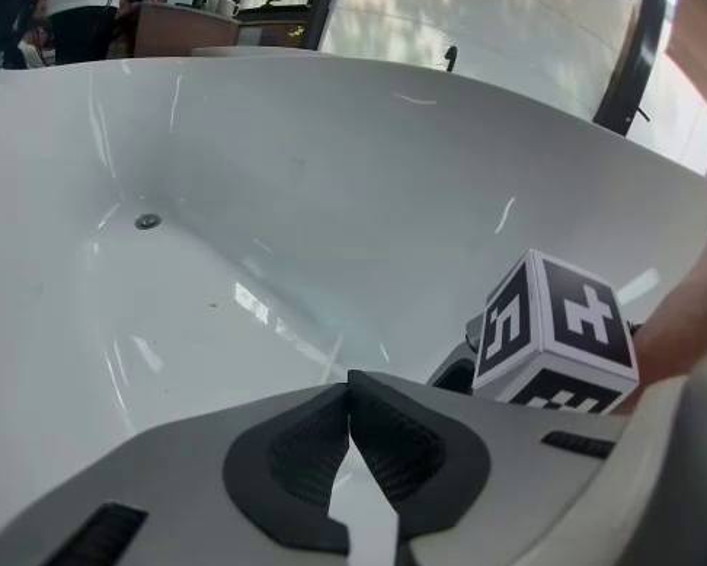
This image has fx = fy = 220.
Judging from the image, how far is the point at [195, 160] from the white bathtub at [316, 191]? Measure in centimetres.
35.4

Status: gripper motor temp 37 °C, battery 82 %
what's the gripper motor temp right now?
The gripper motor is at 37 °C.

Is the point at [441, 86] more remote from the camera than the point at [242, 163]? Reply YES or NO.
NO

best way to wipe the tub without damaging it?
Soft cloth, light pressure, nothing abrasive

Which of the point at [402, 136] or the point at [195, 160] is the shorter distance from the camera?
point at [402, 136]

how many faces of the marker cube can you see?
Three

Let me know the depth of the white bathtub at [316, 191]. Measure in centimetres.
37.0

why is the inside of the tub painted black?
It isn't, the inside is white

